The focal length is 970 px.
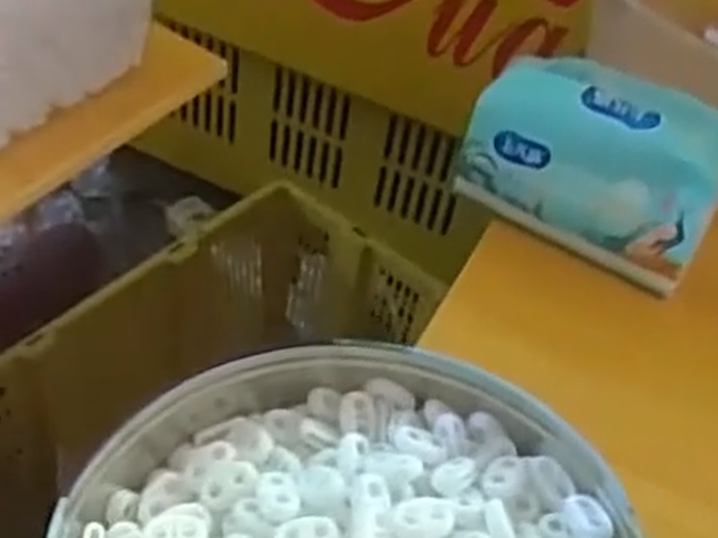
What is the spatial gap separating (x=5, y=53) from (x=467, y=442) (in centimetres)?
33.0

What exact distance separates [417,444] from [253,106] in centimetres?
87.9

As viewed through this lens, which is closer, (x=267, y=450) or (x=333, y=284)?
(x=267, y=450)

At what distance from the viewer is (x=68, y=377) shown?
2.795 ft

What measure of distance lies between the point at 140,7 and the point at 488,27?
40.2 cm

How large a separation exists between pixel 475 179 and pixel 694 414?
0.584 feet

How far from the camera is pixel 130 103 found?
24.26 inches

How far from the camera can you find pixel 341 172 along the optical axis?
1182mm

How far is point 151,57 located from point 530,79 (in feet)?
0.81

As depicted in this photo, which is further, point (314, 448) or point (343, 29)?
point (343, 29)

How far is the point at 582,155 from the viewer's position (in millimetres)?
528

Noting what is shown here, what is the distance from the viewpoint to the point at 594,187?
530 millimetres

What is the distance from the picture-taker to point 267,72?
46.01 inches

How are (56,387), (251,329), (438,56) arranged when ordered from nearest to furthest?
(56,387), (438,56), (251,329)

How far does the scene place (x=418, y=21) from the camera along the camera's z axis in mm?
930

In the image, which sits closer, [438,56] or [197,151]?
[438,56]

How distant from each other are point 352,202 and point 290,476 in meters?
0.85

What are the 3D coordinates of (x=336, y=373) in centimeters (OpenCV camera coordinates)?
(-0.9, 4.3, 39.9)

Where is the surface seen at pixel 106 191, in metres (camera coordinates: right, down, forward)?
(-0.315, -0.097, 1.216)

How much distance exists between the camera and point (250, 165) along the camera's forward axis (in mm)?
1219

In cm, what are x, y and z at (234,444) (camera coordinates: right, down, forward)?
(-4.7, 6.7, 36.8)

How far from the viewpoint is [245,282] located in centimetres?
105.4

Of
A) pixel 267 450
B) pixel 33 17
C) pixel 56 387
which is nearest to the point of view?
pixel 267 450
